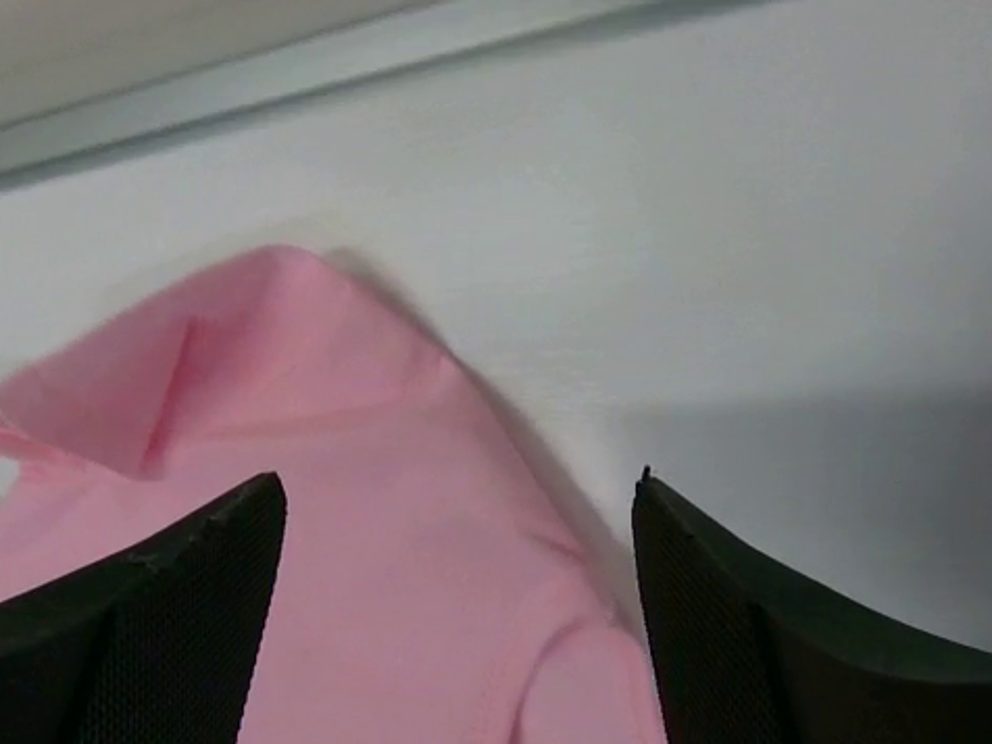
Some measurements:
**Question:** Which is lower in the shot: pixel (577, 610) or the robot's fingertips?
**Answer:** pixel (577, 610)

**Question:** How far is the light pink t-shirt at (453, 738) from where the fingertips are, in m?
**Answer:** 0.151

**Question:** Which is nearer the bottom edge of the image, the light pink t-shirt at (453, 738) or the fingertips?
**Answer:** the light pink t-shirt at (453, 738)

